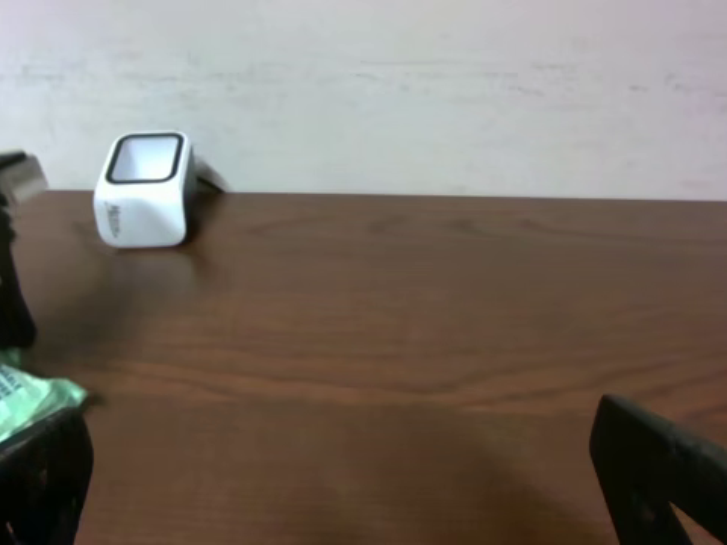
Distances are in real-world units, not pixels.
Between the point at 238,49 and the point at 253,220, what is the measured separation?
0.18 meters

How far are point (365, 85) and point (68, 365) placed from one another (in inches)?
15.72

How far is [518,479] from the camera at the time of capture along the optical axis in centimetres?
27.5

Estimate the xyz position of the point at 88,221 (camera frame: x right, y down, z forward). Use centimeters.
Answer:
(-31.3, -5.8, 53.8)

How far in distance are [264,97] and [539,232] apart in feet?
1.10

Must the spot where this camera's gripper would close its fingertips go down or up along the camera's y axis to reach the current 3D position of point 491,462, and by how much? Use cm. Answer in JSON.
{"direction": "down", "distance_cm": 7.4}

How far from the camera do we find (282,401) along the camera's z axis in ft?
1.04

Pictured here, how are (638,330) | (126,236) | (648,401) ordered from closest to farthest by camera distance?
(648,401) → (638,330) → (126,236)

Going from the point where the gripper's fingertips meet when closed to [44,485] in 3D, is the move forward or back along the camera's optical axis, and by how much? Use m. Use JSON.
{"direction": "back", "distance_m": 0.020}

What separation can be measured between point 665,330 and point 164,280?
41.9 centimetres

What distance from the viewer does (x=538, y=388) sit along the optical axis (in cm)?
33.4

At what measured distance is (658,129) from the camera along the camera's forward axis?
0.56 metres

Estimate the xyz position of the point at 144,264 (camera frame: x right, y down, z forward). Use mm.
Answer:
(-212, -8, 462)

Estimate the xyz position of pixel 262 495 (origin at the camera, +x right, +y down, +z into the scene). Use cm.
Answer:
(-5.4, 12.0, 26.1)

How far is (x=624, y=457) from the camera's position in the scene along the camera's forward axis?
0.09 m

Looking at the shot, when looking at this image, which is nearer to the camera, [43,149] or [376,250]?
[376,250]

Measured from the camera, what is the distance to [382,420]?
0.31 metres

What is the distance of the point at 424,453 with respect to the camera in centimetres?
28.7

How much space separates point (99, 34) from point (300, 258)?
337mm

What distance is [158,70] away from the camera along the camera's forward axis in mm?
533

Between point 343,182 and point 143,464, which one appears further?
point 343,182

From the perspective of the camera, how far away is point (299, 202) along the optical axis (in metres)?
0.59

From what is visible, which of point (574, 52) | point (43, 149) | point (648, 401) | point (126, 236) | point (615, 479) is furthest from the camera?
point (43, 149)

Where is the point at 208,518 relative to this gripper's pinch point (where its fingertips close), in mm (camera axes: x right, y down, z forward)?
(-74, 93, 154)

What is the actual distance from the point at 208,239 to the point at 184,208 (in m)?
0.05

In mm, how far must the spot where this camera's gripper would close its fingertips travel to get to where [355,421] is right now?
219

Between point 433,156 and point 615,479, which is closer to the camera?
point 615,479
